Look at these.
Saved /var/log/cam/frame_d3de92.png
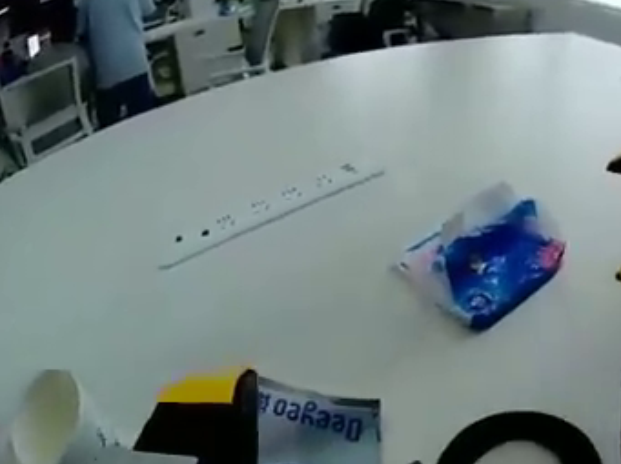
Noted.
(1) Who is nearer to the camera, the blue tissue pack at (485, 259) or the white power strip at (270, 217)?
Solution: The blue tissue pack.
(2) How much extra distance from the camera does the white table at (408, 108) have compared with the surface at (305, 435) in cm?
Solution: About 41.8 centimeters.
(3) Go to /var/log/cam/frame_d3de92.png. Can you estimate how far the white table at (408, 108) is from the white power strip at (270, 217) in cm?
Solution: About 35.6 centimeters.
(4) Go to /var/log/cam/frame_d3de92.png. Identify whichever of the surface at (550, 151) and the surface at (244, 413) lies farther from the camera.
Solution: The surface at (550, 151).
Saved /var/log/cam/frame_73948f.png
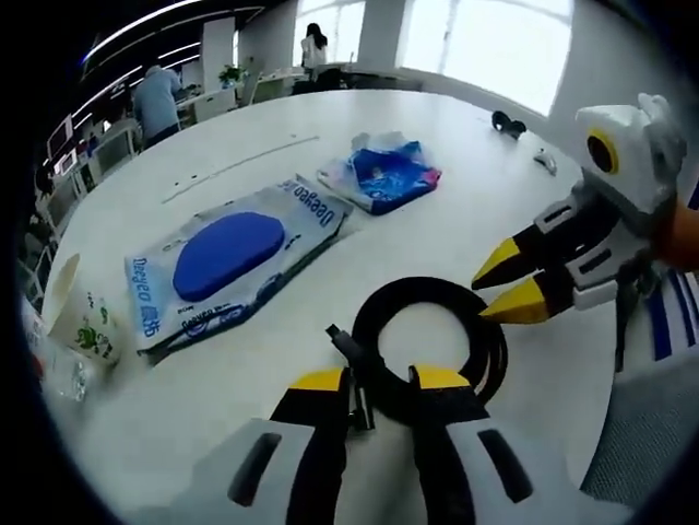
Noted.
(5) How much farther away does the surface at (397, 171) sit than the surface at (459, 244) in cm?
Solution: About 5.3 centimeters.
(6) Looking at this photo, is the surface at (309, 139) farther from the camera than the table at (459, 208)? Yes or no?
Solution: Yes.
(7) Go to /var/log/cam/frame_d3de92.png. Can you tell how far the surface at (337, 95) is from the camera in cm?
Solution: About 73.0 centimeters.
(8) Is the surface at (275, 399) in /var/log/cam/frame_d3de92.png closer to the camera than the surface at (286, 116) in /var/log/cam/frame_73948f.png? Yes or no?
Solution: Yes.
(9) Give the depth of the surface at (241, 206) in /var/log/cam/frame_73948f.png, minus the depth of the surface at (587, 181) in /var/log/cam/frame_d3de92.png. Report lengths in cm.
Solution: -18.9 centimeters.
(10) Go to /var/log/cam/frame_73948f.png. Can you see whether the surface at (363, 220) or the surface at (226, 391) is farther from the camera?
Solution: The surface at (363, 220).
